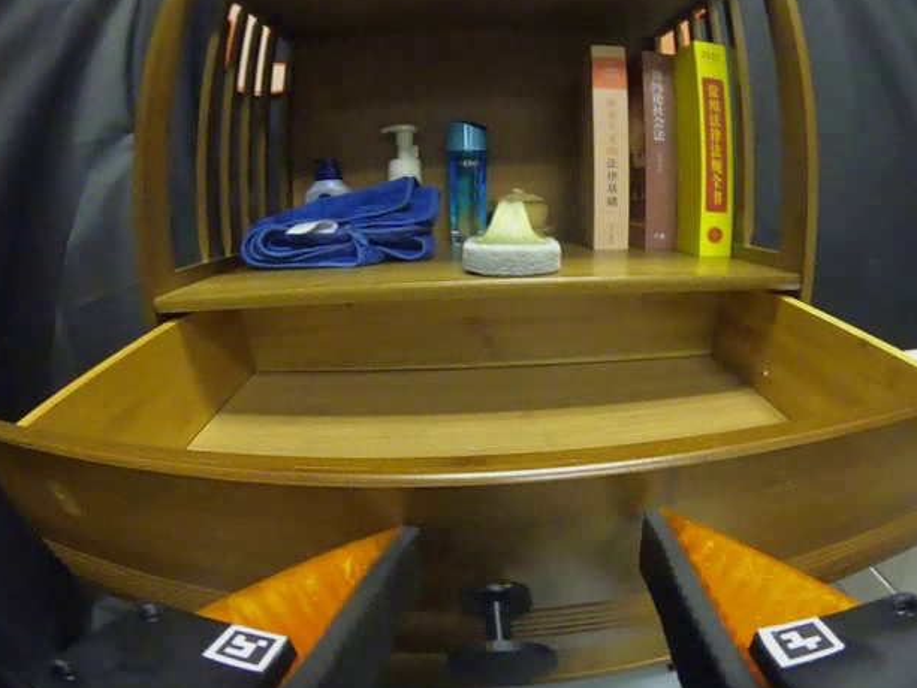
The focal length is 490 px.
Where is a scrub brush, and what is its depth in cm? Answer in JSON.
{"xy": [506, 250], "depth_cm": 35.2}
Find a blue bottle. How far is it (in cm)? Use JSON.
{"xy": [467, 198], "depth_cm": 62.9}
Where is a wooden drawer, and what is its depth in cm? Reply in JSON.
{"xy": [500, 419], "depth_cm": 39.3}
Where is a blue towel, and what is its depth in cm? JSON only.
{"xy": [386, 213], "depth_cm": 45.4}
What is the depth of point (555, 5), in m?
0.51
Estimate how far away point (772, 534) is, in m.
0.15
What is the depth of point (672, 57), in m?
0.48
